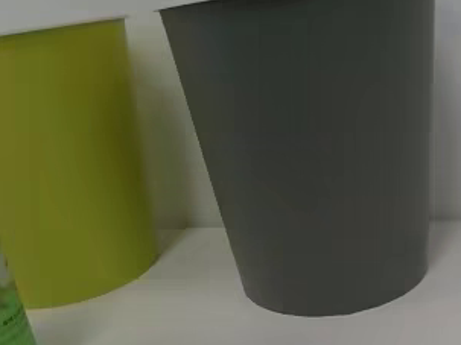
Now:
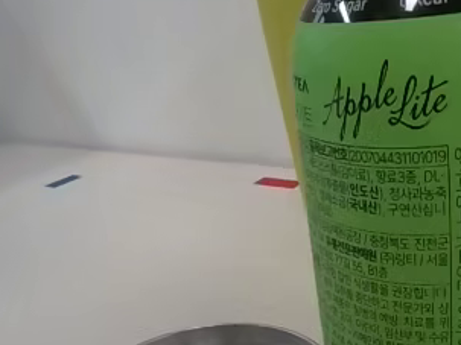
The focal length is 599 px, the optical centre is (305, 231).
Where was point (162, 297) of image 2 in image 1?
out of view
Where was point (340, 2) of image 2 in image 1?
out of view
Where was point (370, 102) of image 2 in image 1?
out of view
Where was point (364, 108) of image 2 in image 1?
out of view
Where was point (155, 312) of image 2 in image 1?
out of view
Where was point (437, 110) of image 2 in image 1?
out of view
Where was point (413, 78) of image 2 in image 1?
out of view
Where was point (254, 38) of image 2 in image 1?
out of view
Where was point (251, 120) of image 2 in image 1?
out of view
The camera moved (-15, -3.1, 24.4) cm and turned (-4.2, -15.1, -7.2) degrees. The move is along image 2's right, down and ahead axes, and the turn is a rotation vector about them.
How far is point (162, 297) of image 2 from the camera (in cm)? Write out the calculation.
Same point in image 1: out of view, so can't triangulate
Estimated depth ≈ 36.2 cm
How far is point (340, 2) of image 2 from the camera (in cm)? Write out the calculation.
Same point in image 1: out of view, so can't triangulate
Estimated depth ≈ 12.2 cm
